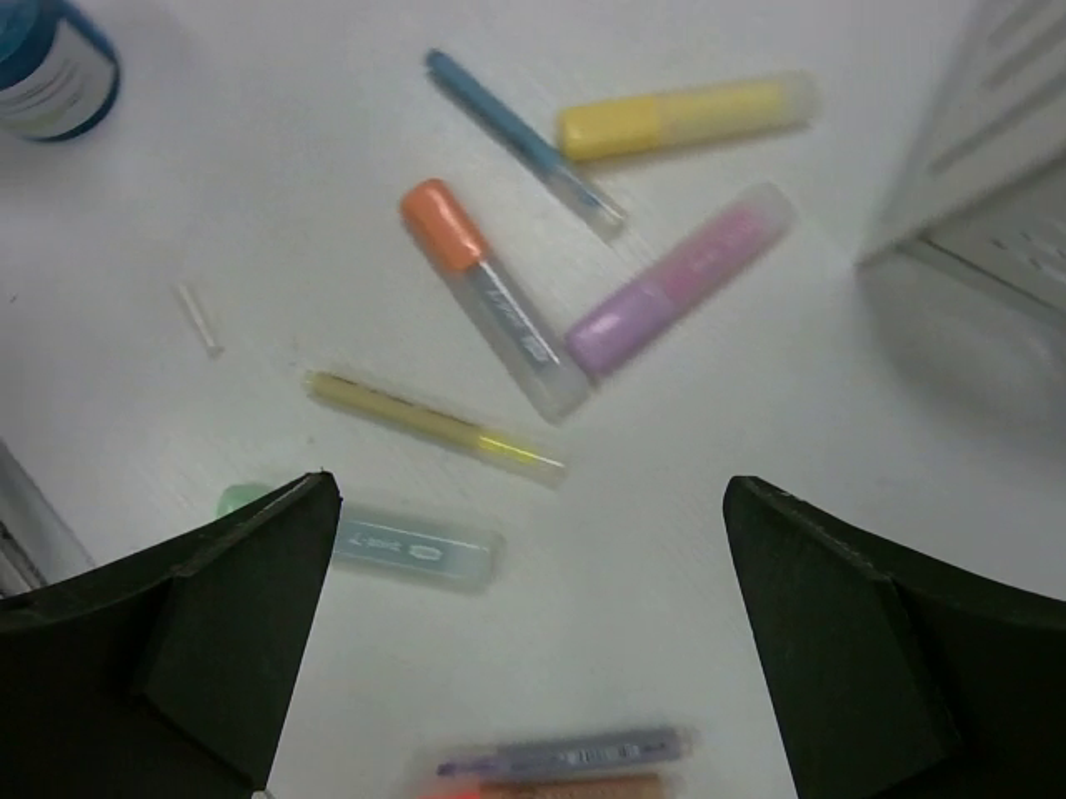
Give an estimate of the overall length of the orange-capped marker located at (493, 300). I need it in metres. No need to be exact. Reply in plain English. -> Measured along its longest side, the orange-capped marker located at (493, 300) is about 0.12 metres.
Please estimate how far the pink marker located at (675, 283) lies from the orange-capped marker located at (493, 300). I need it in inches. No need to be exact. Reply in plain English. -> Straight-line distance, the pink marker located at (675, 283) to the orange-capped marker located at (493, 300): 3 inches.
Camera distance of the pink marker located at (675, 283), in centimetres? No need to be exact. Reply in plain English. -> The camera sees the pink marker located at (675, 283) at a depth of 28 centimetres.
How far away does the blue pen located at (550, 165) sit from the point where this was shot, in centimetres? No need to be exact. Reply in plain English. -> The distance between the lens and the blue pen located at (550, 165) is 29 centimetres.
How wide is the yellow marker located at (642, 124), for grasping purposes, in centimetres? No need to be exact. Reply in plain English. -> The real width of the yellow marker located at (642, 124) is roughly 2 centimetres.
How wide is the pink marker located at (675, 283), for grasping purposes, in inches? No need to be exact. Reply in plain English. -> To grasp the pink marker located at (675, 283), the gripper must open about 1 inch.
